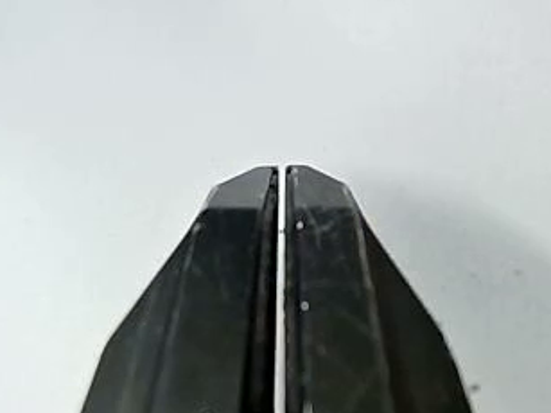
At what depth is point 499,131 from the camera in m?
0.102

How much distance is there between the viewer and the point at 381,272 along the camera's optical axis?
7.1cm

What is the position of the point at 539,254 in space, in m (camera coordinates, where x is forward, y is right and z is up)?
(0.087, 0.043, -0.008)

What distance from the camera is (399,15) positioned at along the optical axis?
0.121 m

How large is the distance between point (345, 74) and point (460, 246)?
4.9cm

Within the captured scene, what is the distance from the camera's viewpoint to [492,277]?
8.6cm

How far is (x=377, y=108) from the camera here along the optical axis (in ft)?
0.372

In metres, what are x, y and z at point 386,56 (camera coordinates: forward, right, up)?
(0.118, 0.025, 0.034)

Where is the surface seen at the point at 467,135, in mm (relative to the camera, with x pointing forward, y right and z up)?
(103, 37, 14)

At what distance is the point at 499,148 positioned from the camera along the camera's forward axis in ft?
0.326

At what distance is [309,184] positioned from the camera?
0.088 m

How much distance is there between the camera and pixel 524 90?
10.4cm

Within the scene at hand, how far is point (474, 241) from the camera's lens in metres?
0.090

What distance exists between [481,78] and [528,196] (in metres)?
0.029
